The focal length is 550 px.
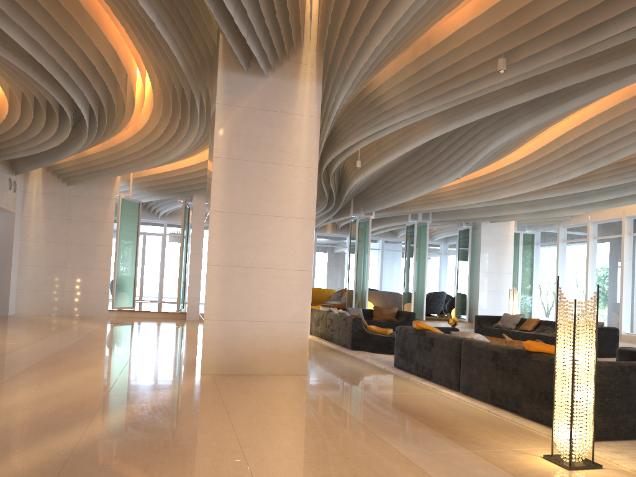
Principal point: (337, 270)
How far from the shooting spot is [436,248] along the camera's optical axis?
85.7ft

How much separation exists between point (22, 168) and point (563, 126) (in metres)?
12.2

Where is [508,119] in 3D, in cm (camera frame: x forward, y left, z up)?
(822, -256, 225)

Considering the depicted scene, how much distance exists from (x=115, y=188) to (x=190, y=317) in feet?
13.5

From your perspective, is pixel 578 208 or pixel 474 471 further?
pixel 578 208

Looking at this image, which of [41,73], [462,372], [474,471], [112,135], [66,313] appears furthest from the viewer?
[66,313]

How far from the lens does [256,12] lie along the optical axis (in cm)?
549

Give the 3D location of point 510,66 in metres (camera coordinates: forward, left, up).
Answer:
(6.18, -1.94, 2.29)

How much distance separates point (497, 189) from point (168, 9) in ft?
32.2

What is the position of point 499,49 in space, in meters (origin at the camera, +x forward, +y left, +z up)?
(5.96, -1.76, 2.39)

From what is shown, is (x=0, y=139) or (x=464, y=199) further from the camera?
(x=464, y=199)

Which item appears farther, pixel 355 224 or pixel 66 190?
pixel 355 224

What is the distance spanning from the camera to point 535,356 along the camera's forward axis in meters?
4.62

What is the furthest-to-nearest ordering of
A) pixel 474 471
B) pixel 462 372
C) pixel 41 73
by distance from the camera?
pixel 41 73 → pixel 462 372 → pixel 474 471

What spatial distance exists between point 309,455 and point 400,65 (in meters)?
5.38

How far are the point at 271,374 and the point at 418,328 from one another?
1899 mm

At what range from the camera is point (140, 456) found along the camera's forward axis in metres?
3.23

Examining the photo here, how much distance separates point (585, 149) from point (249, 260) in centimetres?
675

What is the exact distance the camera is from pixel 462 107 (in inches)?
308

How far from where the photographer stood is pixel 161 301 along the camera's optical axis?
22383 millimetres

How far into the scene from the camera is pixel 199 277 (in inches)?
613

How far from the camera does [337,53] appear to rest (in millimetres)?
6610

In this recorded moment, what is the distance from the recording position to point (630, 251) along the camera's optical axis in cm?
1548
